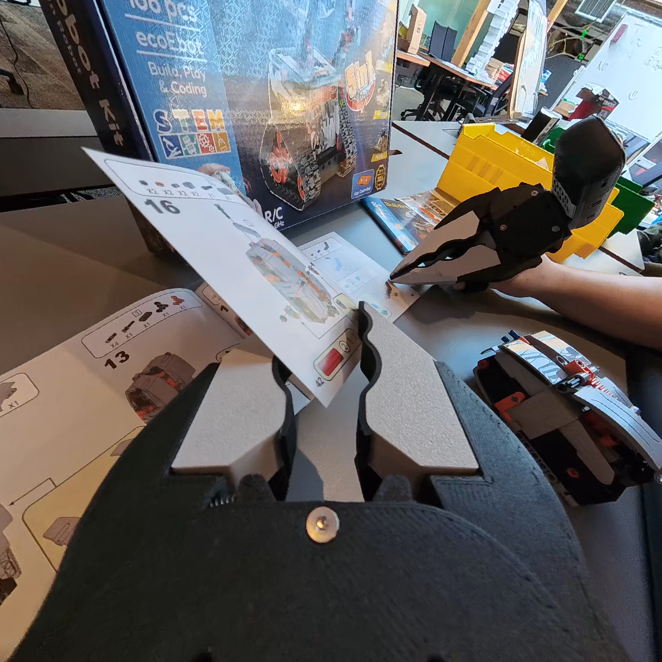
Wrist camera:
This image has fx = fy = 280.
Depth to pixel 605,430, please.
19cm
Range to pixel 356,70?
27cm
Estimate how far from the lens pixel 122,312 is.
17cm
From the camera, how far is pixel 616,276?
33cm
For this image, determine the depth of pixel 153,142.
16cm
